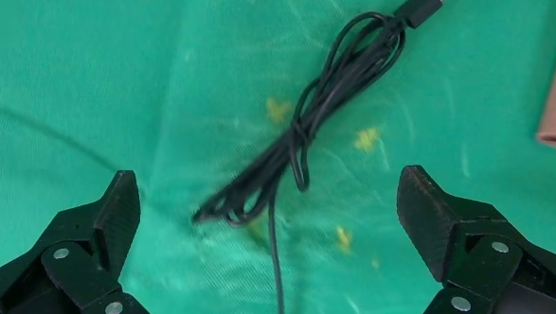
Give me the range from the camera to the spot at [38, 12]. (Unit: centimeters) 17.0 cm
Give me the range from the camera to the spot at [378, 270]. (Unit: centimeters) 25.0 cm
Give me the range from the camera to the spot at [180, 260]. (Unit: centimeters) 20.7 cm
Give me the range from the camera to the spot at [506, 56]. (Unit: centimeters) 26.1 cm
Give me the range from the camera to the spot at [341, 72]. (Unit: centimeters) 21.7 cm
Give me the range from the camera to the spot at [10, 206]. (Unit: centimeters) 17.6 cm
